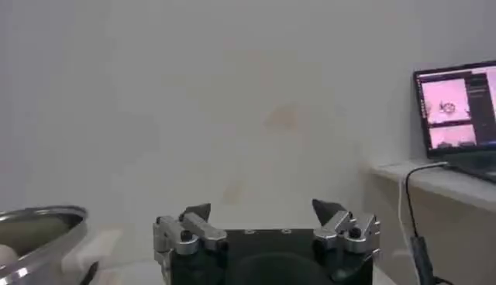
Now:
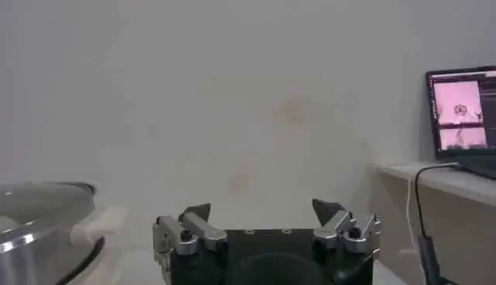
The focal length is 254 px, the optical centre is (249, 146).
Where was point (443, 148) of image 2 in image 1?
[434, 146]
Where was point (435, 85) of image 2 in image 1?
[423, 85]
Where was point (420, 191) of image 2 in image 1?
[411, 192]
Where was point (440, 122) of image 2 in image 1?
[429, 121]
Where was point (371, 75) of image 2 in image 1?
[359, 78]
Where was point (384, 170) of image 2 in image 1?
[376, 171]
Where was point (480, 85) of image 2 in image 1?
[467, 82]
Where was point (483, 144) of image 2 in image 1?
[473, 141]
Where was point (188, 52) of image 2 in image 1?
[176, 65]
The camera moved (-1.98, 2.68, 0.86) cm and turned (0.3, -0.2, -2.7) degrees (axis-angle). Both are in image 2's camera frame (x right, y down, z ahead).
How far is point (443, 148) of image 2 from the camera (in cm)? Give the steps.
Same point in image 1: (434, 146)
Lens distortion: small
With the camera's turn undone = (434, 146) rotated by (-0.3, 0.2, 2.7) degrees = (435, 156)
Disparity in x = 435 - 443 = -8 px, too small to triangulate
Estimated depth ≈ 72.9 cm
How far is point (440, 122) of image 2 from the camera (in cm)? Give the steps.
Same point in image 1: (429, 121)
Lens distortion: small
With the camera's turn undone = (429, 121) rotated by (-0.3, 0.2, 2.7) degrees = (431, 131)
Disparity in x = 431 - 440 = -9 px, too small to triangulate
Estimated depth ≈ 73.7 cm
